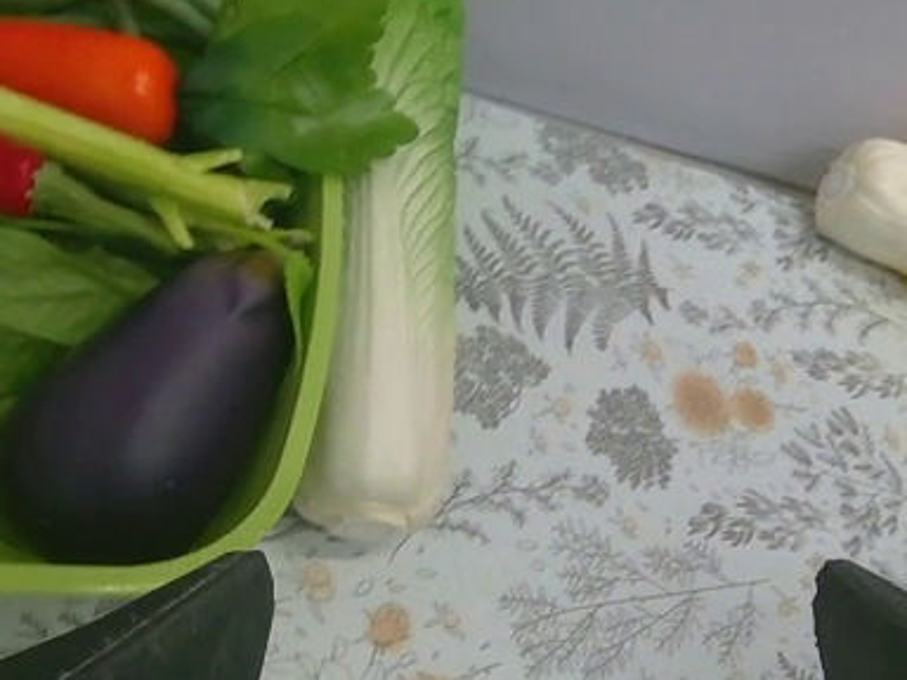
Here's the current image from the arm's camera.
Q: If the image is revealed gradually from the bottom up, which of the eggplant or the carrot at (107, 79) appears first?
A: The eggplant.
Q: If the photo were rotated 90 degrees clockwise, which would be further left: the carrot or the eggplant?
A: The eggplant.
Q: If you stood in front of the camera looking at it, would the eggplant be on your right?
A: Yes.
